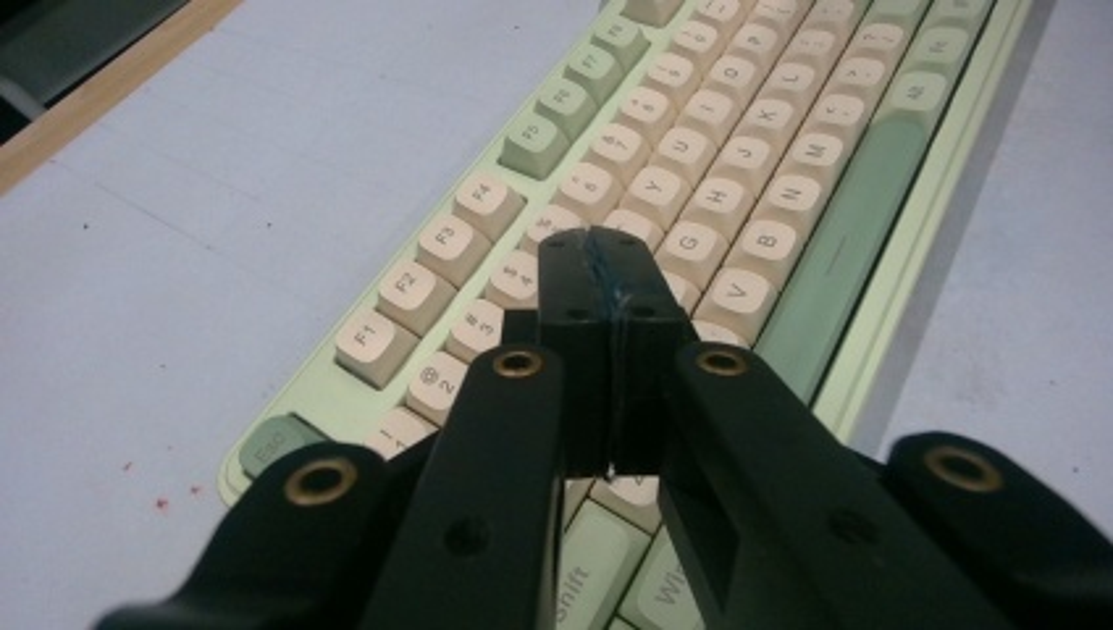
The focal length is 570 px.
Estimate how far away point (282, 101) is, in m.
0.298
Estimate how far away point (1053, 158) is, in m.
0.189
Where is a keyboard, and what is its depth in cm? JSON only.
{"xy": [746, 129], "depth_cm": 18.4}
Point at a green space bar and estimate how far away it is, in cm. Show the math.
Pixel: (799, 342)
Edges: (813, 238), (872, 265)
Size in pixels = sqrt((872 - 813)**2 + (265 - 238)**2) = 65 px
Physical size ~ 1.7 cm
Distance from the camera = focal length * physical size / size in pixels = 570 * 1.7 / 65 = 14.9 cm
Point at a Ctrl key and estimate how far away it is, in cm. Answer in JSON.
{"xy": [284, 434], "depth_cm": 14.8}
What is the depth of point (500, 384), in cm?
6.8
